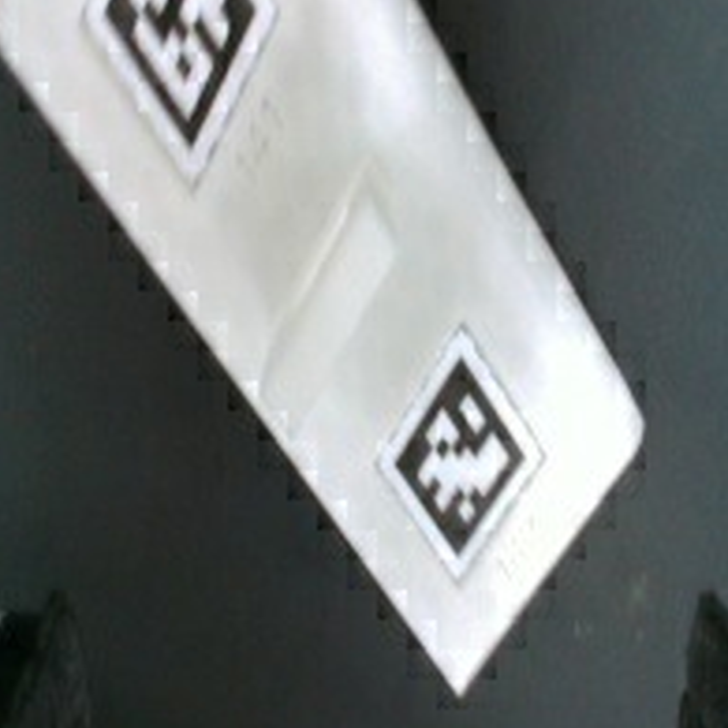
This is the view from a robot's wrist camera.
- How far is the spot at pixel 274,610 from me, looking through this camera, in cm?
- 14.9 centimetres
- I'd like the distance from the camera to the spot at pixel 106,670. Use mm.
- 152 millimetres
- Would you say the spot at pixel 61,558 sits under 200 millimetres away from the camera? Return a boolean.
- true
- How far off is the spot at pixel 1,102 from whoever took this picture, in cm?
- 11.9 centimetres
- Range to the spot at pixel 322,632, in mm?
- 151 millimetres
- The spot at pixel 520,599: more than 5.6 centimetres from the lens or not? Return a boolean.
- true
